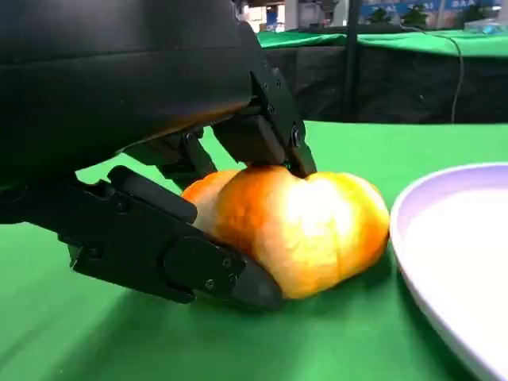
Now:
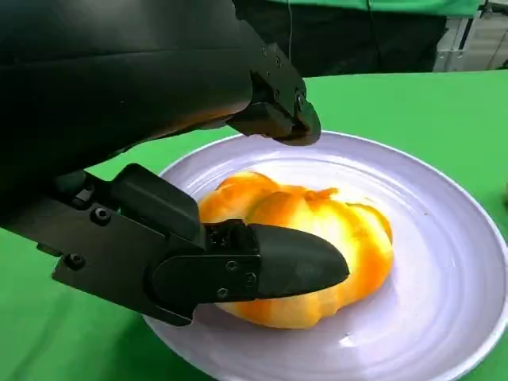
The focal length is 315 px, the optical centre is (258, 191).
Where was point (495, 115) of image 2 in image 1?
out of view
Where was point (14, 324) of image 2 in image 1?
[246, 335]
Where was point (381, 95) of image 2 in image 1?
out of view
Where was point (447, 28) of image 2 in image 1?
out of view
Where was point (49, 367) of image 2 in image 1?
out of view
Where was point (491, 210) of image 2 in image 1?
out of view
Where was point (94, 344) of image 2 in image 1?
out of view
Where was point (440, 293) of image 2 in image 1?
out of view
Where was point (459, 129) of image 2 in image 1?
out of view
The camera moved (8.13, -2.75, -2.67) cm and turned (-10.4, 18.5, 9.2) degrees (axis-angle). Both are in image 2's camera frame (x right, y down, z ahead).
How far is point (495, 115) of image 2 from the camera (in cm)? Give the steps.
In image 1: out of view, so can't triangulate
Depth ≈ 32.5 cm
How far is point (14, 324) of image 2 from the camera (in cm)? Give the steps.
In image 1: (246, 335)
Lens distortion: small
Without the rotation = (246, 335) rotated by (10.4, -18.5, -9.2) degrees = (163, 284)
Shift in x = 163 - 14 = 149 px
Pixels from centre = 163 - 258 = -95 px
Depth = (focal length · move right - pixels from centre · move ahead) / shift = (315 · 8.13 - (-95) · (-2.67)) / 149 = (2560.95 - 253.65) / 149 = 2307.3 / 149 = 15.5 cm
